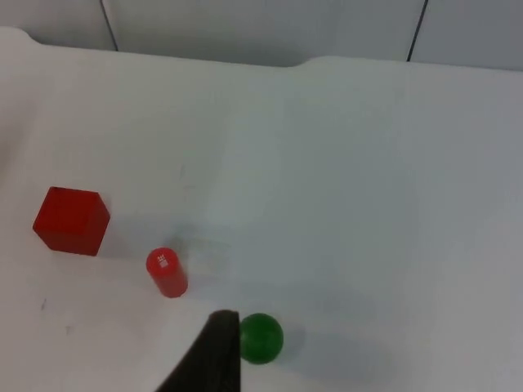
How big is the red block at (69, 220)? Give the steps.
Actual span ≈ 6.7 cm
Edge pixels: (38, 215), (106, 226)
Span in pixels = √((106 − 38)² + (226 − 215)²) = 69 px
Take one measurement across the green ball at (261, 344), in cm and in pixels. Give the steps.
Actual span ≈ 4.3 cm
Edge pixels: (261, 314), (261, 363)
Span in pixels = 363 − 314 = 49 px
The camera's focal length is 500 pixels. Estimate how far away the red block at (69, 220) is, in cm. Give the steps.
Distance = focal length × actual span ÷ span in pixels = 500 × 6.7 ÷ 69 = 48.6 cm
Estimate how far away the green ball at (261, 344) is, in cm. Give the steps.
Distance = focal length × actual span ÷ span in pixels = 500 × 4.3 ÷ 49 = 43.9 cm
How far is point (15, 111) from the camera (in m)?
0.62
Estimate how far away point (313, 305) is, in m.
0.48
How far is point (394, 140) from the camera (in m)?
0.59
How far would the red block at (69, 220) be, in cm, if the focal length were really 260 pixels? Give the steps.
Distance = focal length × actual span ÷ span in pixels = 260 × 6.7 ÷ 69 = 25.2 cm
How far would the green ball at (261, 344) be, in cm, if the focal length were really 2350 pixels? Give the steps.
Distance = focal length × actual span ÷ span in pixels = 2350 × 4.3 ÷ 49 = 206.2 cm
